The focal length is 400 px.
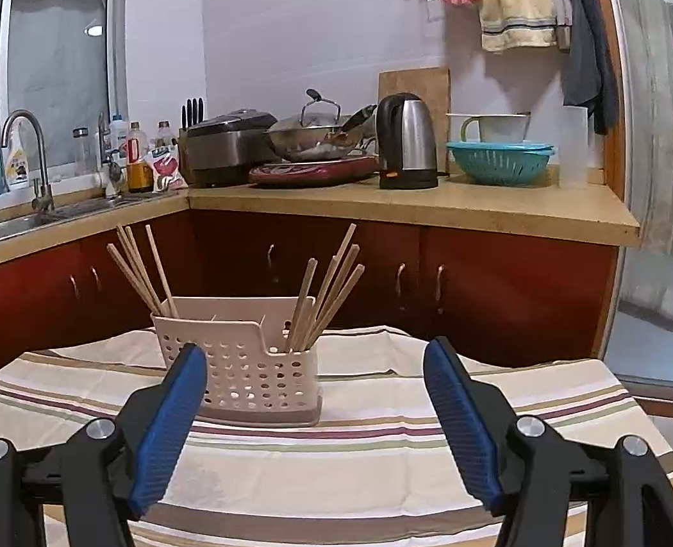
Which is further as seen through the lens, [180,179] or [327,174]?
[180,179]

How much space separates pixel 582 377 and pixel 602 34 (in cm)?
91.3

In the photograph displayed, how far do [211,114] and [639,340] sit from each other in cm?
212.8

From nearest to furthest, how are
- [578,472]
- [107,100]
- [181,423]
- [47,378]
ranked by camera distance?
[578,472] → [181,423] → [47,378] → [107,100]

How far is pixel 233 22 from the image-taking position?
1.49 m

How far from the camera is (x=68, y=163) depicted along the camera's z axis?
4.357 feet

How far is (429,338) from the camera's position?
0.80 meters

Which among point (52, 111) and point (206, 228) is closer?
point (206, 228)

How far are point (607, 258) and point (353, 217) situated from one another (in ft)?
1.66

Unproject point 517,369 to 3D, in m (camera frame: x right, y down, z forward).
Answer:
(0.261, 0.141, 0.515)

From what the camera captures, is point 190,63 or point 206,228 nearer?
point 206,228

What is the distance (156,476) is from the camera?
2.86 inches

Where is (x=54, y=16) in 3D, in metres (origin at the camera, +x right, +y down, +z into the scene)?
(-1.208, -1.087, 1.087)

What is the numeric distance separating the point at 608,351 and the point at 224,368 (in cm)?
144.4

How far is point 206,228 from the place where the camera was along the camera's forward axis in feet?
3.62

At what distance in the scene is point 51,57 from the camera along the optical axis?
1.14 metres

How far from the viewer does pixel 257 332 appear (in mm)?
398

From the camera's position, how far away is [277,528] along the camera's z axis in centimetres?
30.3

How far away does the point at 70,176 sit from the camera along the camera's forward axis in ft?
4.30

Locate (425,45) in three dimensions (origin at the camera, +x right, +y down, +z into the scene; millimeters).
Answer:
(305, -745, 1118)

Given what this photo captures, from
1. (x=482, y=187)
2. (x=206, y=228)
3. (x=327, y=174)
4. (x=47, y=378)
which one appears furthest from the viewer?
(x=206, y=228)

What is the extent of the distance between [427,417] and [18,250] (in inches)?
34.99

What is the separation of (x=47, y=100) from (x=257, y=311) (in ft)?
4.97
